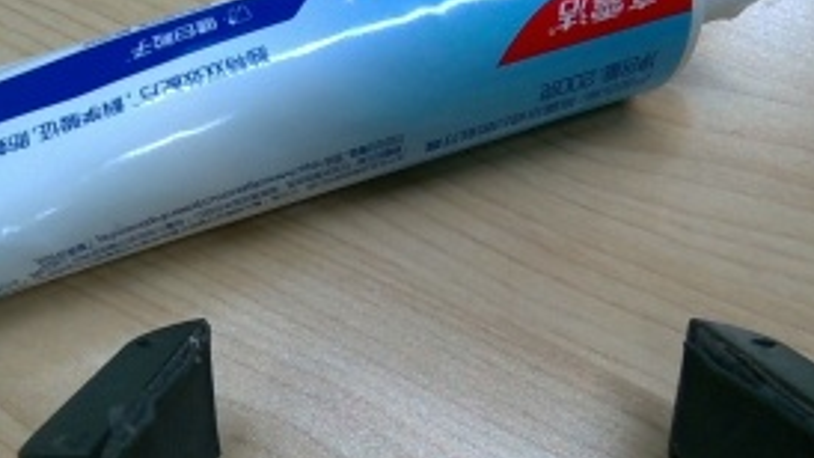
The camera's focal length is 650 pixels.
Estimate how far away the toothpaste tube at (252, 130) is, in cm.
11.2
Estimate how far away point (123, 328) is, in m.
0.12
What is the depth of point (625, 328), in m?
0.12
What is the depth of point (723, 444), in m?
0.08
